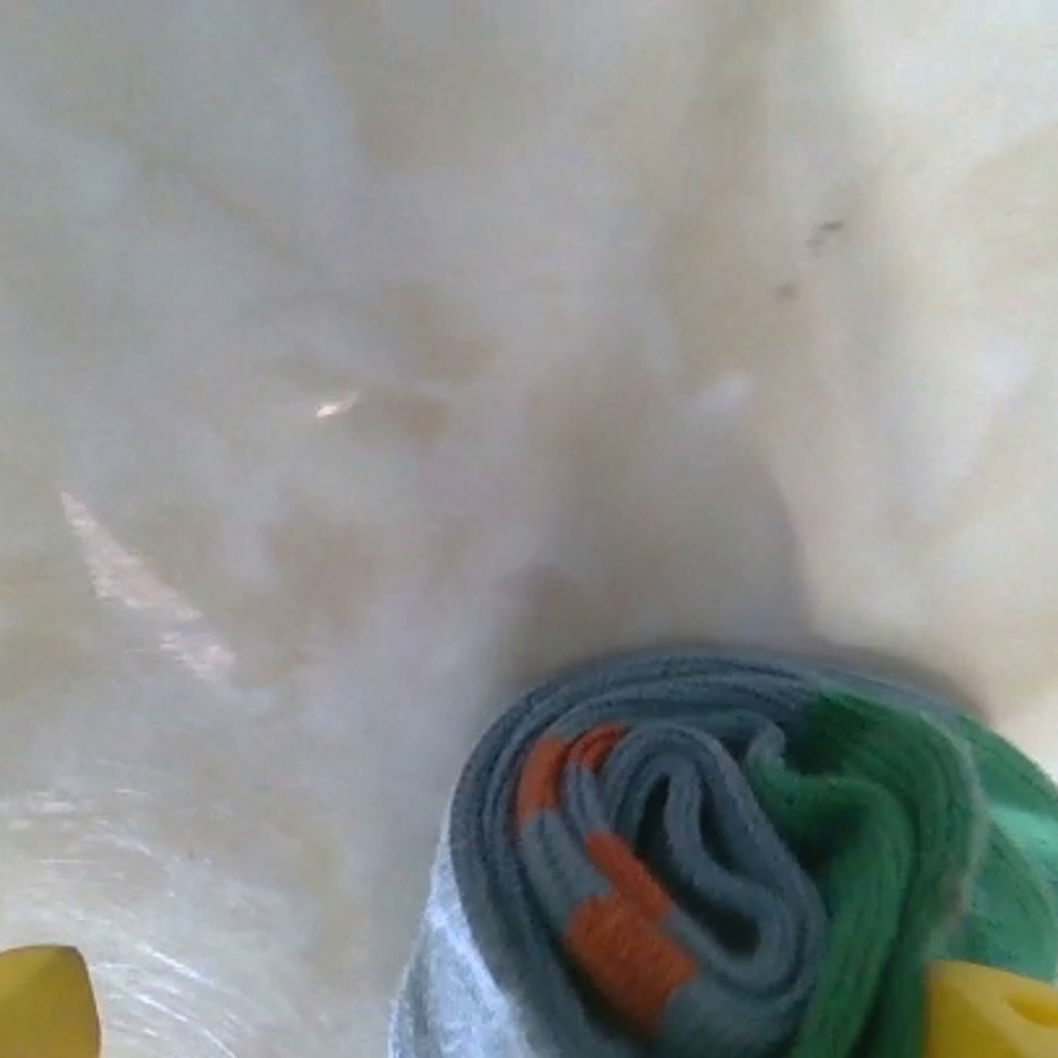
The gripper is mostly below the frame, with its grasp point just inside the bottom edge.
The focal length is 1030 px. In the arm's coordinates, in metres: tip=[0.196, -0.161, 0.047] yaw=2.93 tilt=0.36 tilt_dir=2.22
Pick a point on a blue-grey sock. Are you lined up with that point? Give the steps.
Blue-grey sock: at (686, 913)
Spot straight below the gripper: (484, 976)
Error right in the picture ≈ 0.021 m
Error up in the picture ≈ 0.002 m
Picture right, in the arm's axes = (cos(yaw), sin(yaw)) = (cos(2.93), sin(2.93)) = (-0.978, 0.210)
Picture up, in the arm's axes = (-sin(yaw), cos(yaw)) = (-0.210, -0.978)
Move = error right × picture right + error up × picture up = 0.021 × (-0.978, 0.210) + 0.002 × (-0.210, -0.978) = (-0.021, 0.002) m
Goal = tip + move = (0.196, -0.161) + (-0.021, 0.002) = (0.175, -0.159) m
Length of the move = √((-0.021)² + 0.002²) = 0.021 m
Lined up (within 0.02 m)? 0.021 ≥ 0.02, so no
